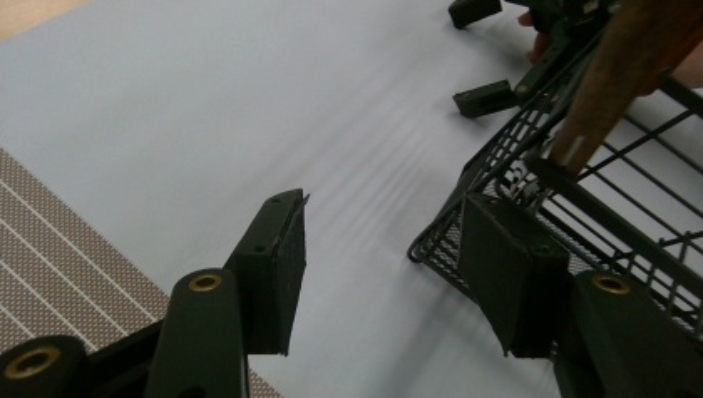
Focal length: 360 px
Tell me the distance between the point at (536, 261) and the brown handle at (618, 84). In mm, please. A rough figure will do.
39

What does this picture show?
A black gripper is held over a pale surface beside a black wire basket, with another dark gripper-like device near the top right.

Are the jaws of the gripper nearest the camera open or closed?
They are open.

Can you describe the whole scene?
Two black gripper jaws reach in from the bottom of the view over a plain, light grey surface. A black wire mesh basket is on the right, with a brown, wood-like piece above it and another dark jawed device behind. A brown woven-looking material with pale stripes is at the lower left.

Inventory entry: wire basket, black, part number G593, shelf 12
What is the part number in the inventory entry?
The part number is G593.

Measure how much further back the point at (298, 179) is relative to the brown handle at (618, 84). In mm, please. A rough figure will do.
160

